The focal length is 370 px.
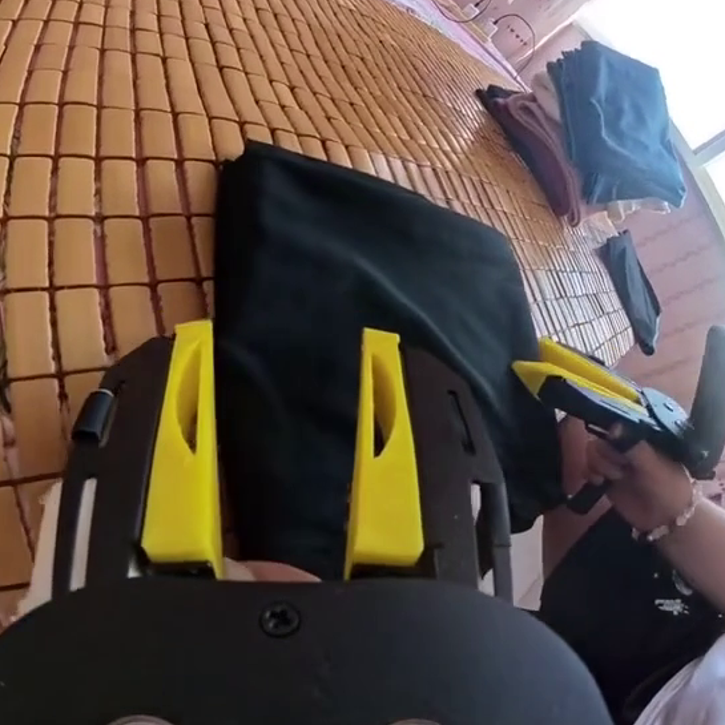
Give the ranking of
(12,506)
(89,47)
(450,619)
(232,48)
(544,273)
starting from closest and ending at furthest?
(450,619)
(12,506)
(89,47)
(232,48)
(544,273)

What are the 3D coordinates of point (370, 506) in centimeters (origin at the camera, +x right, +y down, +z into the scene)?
(0.2, 2.9, 7.2)

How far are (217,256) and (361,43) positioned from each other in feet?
1.382

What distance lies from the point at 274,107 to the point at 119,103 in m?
0.119

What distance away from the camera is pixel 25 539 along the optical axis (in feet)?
0.293

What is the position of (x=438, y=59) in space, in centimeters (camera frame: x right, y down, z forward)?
(16.3, -53.7, 53.8)

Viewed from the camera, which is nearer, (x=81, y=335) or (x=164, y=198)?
(x=81, y=335)

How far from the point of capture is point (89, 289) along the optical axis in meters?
0.127

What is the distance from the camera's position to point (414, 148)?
337 mm

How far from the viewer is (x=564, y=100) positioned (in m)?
0.462

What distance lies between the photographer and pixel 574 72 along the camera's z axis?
1.408ft

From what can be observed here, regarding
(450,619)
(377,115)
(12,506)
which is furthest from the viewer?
(377,115)

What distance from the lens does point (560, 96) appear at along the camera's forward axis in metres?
0.465

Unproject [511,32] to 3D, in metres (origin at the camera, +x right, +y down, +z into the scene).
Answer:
(0.758, -1.433, 1.222)

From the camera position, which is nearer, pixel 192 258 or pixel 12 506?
pixel 12 506

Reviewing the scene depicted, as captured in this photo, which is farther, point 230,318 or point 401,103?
point 401,103

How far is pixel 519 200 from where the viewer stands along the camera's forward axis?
46.7cm

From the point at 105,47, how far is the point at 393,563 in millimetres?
320

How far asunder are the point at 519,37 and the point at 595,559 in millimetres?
1926

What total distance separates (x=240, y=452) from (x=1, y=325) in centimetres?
11.0

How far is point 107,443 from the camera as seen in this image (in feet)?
0.228

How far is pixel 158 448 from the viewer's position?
0.237 ft

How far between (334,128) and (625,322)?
672 millimetres
